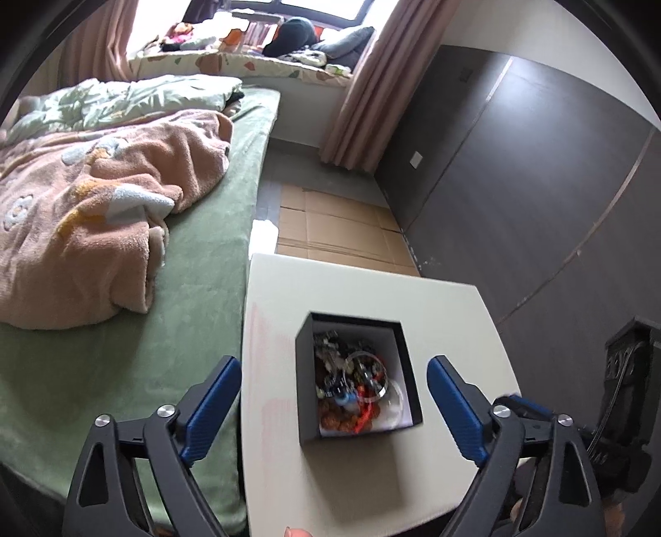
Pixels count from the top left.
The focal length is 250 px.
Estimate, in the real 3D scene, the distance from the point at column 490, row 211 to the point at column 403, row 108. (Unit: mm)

~1002 millimeters.

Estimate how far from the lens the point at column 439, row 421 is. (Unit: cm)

~26.7 centimeters.

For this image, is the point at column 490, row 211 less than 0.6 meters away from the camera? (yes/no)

No.

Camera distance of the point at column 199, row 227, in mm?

~327 millimeters.

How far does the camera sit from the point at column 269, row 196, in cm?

~120.3 centimeters.

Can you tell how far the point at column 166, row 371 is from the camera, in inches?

~7.9 inches.

